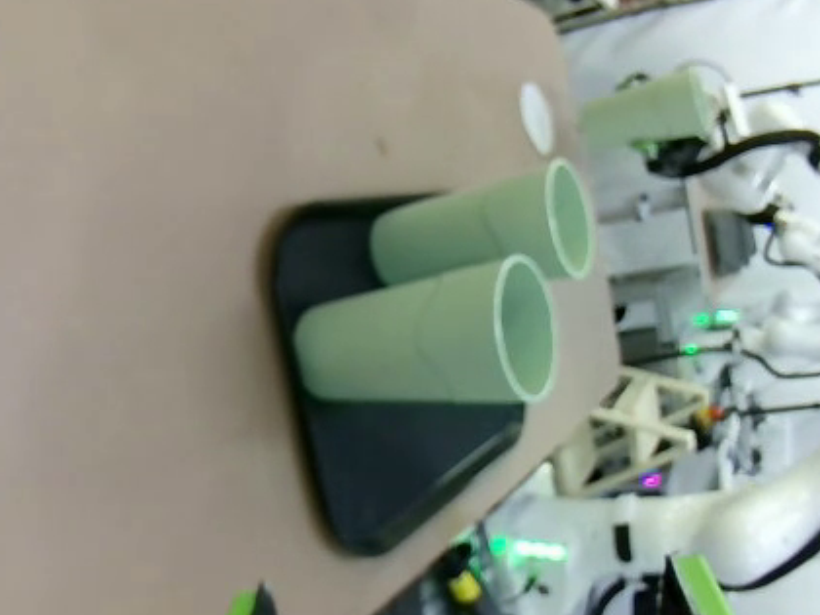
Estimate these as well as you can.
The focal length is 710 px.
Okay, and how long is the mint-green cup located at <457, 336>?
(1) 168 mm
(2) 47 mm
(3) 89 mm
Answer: 1
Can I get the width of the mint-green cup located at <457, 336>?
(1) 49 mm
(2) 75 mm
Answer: 2
